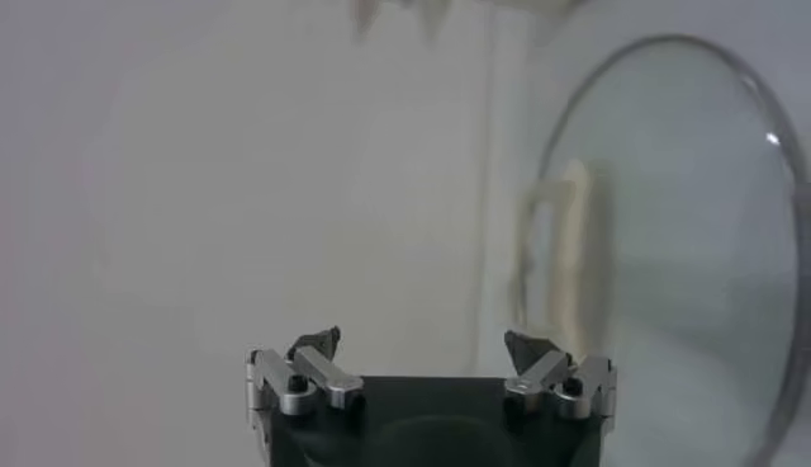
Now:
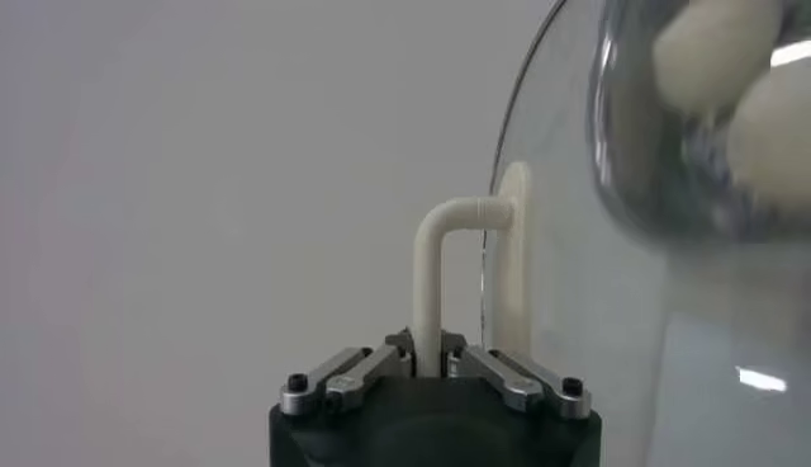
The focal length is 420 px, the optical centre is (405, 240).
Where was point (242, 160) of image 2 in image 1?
[118, 59]
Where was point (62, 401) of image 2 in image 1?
out of view
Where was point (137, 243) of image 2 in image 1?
[33, 135]
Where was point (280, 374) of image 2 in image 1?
[165, 230]
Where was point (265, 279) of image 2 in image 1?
[145, 153]
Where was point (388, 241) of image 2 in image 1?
[244, 112]
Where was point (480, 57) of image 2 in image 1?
out of view
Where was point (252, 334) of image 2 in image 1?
[138, 199]
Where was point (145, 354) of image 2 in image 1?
[48, 226]
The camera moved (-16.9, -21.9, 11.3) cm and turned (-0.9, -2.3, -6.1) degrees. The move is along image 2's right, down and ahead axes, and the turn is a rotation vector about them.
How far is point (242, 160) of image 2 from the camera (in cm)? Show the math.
In image 1: (118, 59)
Lens distortion: small
With the camera's turn undone = (118, 59) rotated by (0.9, 2.3, 6.1) degrees = (161, 28)
Parallax in y = 28 - 160 = -132 px
Pixels from centre = 28 - 240 = -212 px
Depth = (focal length × move down - pixels from centre × move ahead) / parallax = (420 × (-21.9) - (-212) × 11.3) / (-132) = (-9198 - (-2395.6)) / (-132) = -6802.4 / (-132) = 51.5 cm
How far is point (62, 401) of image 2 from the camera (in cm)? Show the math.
In image 1: out of view, so can't triangulate
Depth by eye ≈ 50.5 cm
